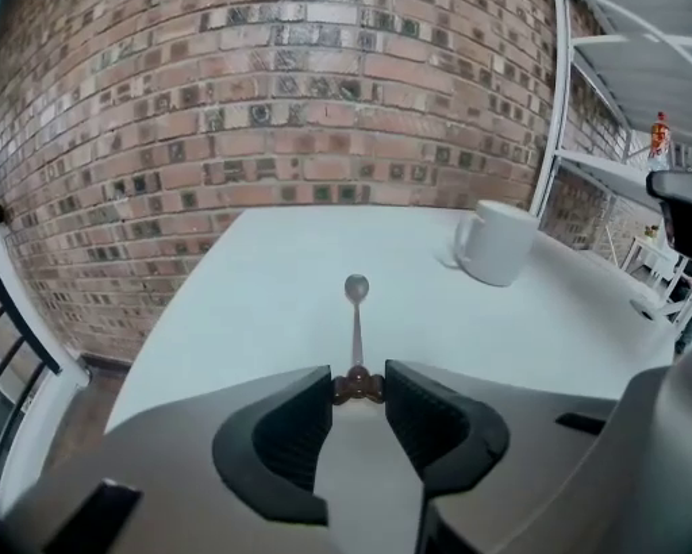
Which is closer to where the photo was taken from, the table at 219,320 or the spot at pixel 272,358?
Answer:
The spot at pixel 272,358.
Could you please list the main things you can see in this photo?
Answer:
Spoon, mug, table, brick wall, shelves, bottle, gripper
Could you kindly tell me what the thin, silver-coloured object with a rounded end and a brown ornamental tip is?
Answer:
A spoon
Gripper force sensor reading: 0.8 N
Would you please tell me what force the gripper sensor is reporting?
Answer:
0.8 N
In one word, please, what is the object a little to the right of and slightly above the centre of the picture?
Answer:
Mug
